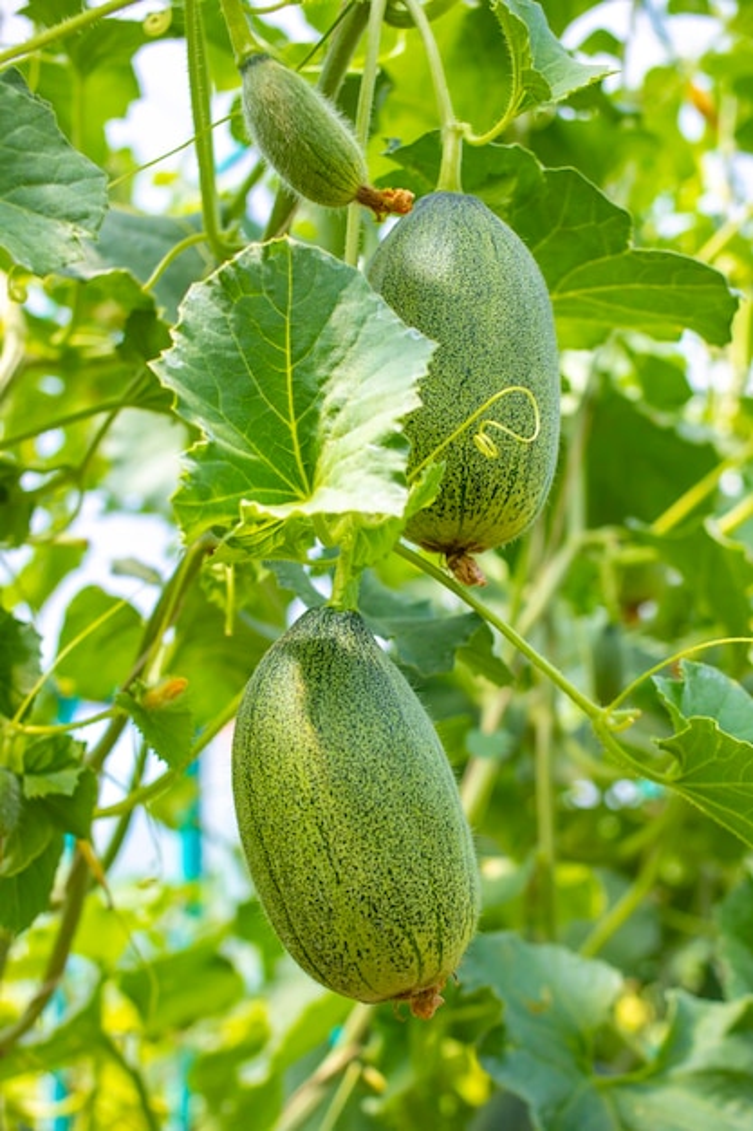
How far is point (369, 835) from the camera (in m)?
0.735
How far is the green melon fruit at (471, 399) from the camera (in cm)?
79.9
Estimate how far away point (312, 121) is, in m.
0.780
